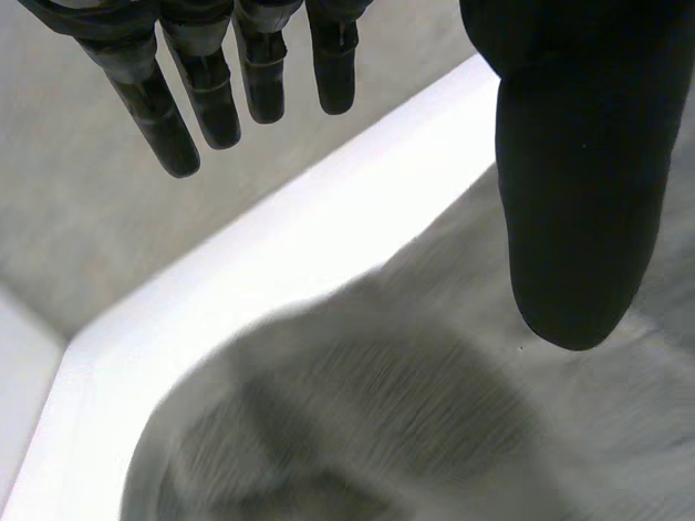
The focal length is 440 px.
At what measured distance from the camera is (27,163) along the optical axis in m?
0.559

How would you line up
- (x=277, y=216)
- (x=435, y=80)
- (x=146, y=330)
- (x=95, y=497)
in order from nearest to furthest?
1. (x=95, y=497)
2. (x=146, y=330)
3. (x=277, y=216)
4. (x=435, y=80)

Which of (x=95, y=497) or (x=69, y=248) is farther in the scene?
(x=69, y=248)

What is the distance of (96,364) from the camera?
1.659ft

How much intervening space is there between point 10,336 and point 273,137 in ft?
1.440

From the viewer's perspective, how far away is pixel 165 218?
645mm

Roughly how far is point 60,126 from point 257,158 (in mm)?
261

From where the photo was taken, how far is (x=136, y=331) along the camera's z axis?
525 millimetres

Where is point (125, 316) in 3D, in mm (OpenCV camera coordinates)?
(-301, 77, 585)

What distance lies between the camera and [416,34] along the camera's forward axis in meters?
0.715

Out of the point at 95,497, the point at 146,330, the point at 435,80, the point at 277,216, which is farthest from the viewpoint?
the point at 435,80

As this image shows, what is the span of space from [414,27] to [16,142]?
0.603 meters

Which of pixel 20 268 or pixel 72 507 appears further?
pixel 20 268

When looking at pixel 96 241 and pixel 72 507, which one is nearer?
pixel 72 507

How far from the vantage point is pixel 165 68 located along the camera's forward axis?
58.5 cm

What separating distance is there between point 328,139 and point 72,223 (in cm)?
39.5

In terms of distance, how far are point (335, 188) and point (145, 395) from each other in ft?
1.140

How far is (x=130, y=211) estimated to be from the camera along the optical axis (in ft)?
2.045

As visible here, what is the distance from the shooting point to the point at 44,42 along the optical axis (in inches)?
20.92

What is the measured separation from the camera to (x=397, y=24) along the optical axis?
69.7 centimetres

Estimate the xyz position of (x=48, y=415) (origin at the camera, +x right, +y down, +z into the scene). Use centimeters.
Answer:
(-32.3, 16.8, 46.3)

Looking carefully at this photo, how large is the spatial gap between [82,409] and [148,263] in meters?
0.266

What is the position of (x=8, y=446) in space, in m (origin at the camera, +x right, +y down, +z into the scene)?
(-0.321, 0.176, 0.406)
